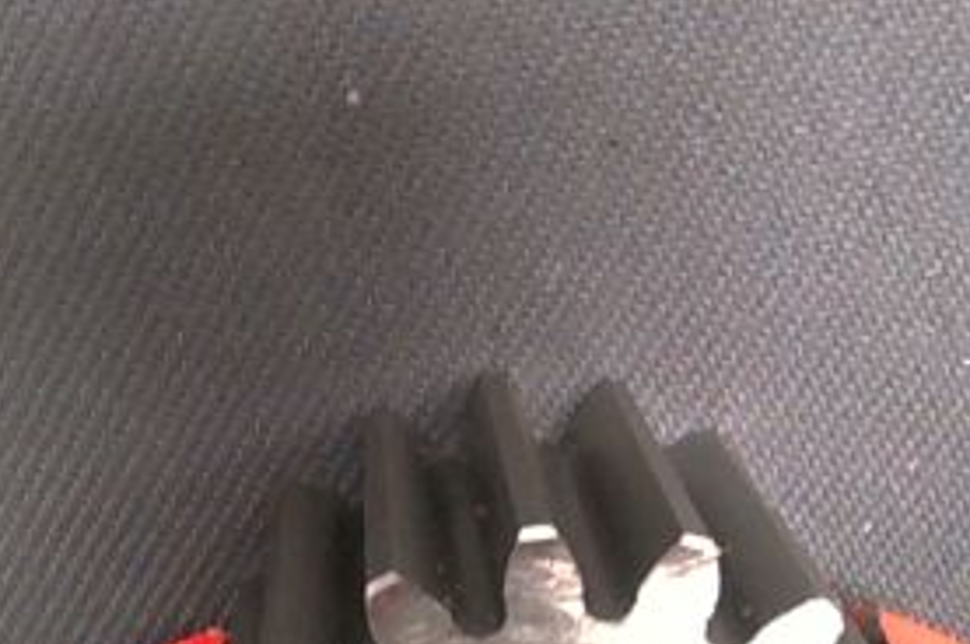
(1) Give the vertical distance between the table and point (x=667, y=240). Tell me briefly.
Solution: Its height is 0.0 cm.
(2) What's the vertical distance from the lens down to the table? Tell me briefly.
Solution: It's 8.9 cm up.
